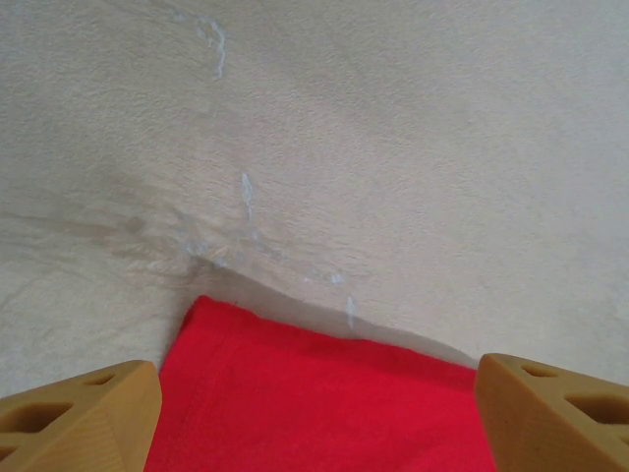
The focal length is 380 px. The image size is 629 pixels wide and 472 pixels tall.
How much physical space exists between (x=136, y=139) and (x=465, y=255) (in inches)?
5.63

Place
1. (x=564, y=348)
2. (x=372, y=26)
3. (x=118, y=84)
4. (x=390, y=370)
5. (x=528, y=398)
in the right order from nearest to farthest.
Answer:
(x=528, y=398) → (x=118, y=84) → (x=372, y=26) → (x=390, y=370) → (x=564, y=348)

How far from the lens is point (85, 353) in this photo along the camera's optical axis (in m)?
0.122

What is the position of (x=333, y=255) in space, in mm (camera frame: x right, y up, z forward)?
(9, -8, 149)

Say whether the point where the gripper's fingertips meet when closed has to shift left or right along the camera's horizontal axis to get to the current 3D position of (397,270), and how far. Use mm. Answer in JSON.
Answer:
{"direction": "right", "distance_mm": 36}

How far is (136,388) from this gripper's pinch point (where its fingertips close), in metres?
0.040

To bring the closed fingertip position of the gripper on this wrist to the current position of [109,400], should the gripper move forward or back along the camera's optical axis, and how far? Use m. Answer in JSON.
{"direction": "back", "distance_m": 0.020}

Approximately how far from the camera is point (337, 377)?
15.9 cm

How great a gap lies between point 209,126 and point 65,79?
0.041 m

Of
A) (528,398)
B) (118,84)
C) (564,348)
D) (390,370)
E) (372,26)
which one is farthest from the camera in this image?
(564,348)

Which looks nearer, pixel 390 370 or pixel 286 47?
pixel 286 47

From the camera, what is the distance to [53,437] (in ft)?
0.198

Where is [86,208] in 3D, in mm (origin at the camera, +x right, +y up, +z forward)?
(-67, 7, 115)

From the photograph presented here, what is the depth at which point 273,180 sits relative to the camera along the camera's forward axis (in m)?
0.135

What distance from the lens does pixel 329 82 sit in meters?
0.137

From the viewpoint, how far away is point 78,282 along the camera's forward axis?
0.117 metres

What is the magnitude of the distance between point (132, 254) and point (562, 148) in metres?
0.199

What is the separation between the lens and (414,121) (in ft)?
0.501

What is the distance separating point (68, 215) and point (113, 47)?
0.051 metres

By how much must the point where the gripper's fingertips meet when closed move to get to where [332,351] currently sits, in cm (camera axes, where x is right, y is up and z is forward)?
(0.8, -1.4, 6.2)

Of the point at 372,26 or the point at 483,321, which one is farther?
the point at 483,321

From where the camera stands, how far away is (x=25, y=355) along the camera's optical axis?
0.115m

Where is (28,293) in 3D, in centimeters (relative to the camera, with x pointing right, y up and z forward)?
(-8.4, -1.8, 11.3)

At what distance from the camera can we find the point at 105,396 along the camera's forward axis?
7.3 centimetres

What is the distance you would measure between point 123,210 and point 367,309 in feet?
0.326

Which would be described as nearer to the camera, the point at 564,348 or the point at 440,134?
the point at 440,134

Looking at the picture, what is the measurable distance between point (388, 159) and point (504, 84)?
6.7cm
